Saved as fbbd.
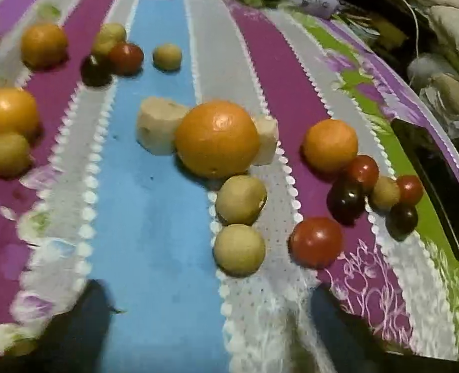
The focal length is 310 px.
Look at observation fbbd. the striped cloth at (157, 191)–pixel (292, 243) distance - 8 centimeters.
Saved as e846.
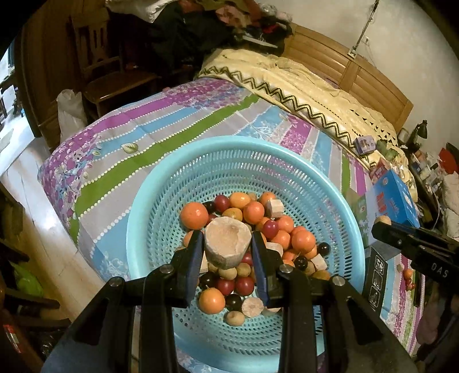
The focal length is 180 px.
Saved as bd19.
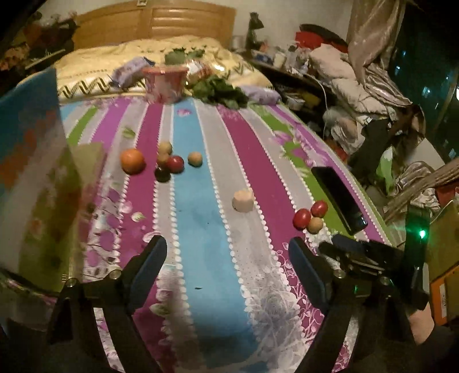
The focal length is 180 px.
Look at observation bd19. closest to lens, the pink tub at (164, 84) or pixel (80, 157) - Pixel (80, 157).
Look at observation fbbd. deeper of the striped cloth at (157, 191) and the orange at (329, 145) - The orange.
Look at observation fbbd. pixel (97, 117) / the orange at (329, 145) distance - 15 centimeters.
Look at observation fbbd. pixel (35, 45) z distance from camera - 18 centimeters.
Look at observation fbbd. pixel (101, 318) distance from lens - 10 centimeters.
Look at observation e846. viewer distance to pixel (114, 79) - 71 centimeters.
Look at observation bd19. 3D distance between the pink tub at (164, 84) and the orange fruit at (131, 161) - 27 centimeters.
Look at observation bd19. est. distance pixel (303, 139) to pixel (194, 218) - 35 centimeters.
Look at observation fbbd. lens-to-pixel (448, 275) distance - 19 centimeters.
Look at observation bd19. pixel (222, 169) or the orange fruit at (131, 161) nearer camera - The orange fruit at (131, 161).
